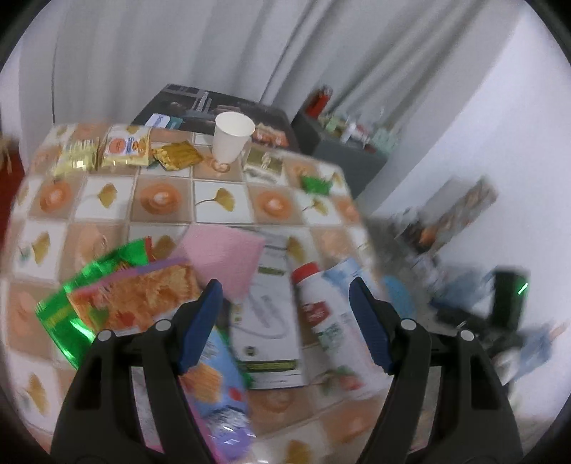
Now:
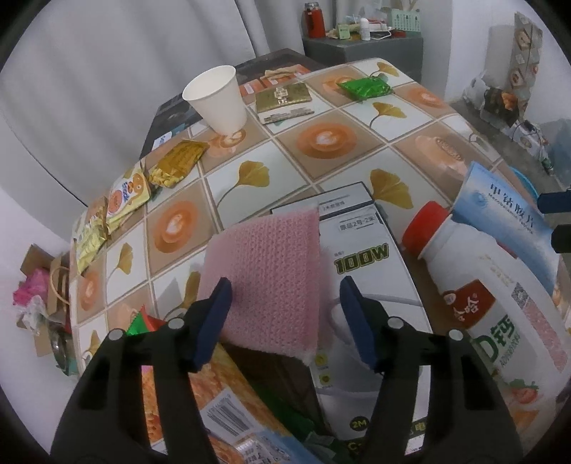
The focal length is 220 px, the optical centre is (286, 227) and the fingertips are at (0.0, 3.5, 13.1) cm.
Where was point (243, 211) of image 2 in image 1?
[211, 218]
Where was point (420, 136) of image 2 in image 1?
[329, 231]
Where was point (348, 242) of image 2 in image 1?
[266, 261]
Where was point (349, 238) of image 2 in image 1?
[267, 260]
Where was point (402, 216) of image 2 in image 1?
[296, 263]
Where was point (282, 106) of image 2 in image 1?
[262, 168]
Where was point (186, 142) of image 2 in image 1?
[190, 146]
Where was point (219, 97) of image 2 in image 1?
[234, 139]
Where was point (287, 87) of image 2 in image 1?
[271, 158]
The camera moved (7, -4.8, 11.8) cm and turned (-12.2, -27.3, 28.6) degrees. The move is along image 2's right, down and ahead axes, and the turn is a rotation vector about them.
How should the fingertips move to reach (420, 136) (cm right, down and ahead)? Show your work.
Match in image 1: (329, 231)
Lens distortion: too large to triangulate
Depth by eye ≈ 20.5 cm
Right of the camera ≈ 15.6 cm
Down from the camera ≈ -10.6 cm
Offset = (right, down, depth) − fingertips = (15.6, -10.6, 20.5) − (0.0, 3.5, 13.1) = (15.6, -14.1, 7.4) cm
Would the fingertips close on that exact spot? no
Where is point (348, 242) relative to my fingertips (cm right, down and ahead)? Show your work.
Match in image 1: (266, 261)
Lens distortion: small
Without the rotation = (266, 261) rotated by (12.2, 27.3, -28.6) degrees = (379, 194)
Disparity in y = 194 − 242 = -48 px
Pixels from centre = 194 − 227 = -33 px
Depth = (focal length × move down − pixels from centre × move ahead) ÷ disparity = (220 × (-4.8) − (-33) × 11.8) ÷ (-48) = (-1056 − (-389.4)) ÷ (-48) = -666.6 ÷ (-48) = 13.9 cm
Right of the camera ≈ 4.1 cm
Down from the camera ≈ 1.0 cm
Offset = (right, down, depth) − fingertips = (4.1, 1.0, 13.9) − (0.0, 3.5, 13.1) = (4.1, -2.5, 0.8) cm
Would the fingertips close on that exact spot? no
